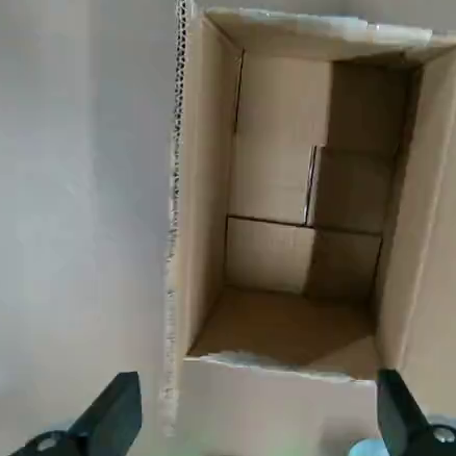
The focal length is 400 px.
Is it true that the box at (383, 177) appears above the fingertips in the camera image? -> yes
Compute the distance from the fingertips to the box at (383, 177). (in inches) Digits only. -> 17.6
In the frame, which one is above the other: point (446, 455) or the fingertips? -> the fingertips
